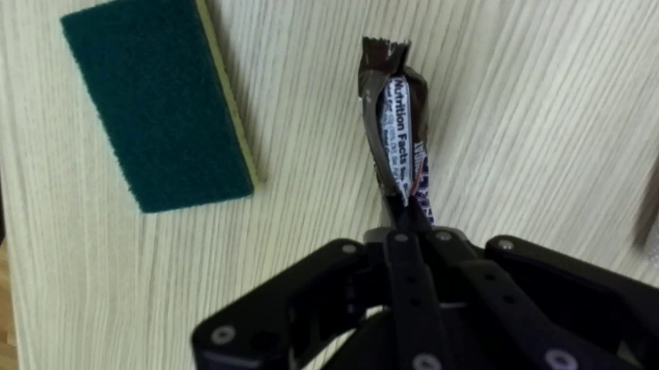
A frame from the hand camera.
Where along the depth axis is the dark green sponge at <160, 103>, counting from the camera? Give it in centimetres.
approx. 19cm
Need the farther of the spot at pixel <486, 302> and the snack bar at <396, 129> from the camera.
the snack bar at <396, 129>
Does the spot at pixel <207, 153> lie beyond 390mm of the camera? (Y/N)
N
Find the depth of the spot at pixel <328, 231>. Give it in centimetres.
approx. 23cm
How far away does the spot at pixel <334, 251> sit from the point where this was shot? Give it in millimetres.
approx. 119mm
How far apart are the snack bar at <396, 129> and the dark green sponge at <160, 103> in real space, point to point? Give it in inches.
approx. 5in
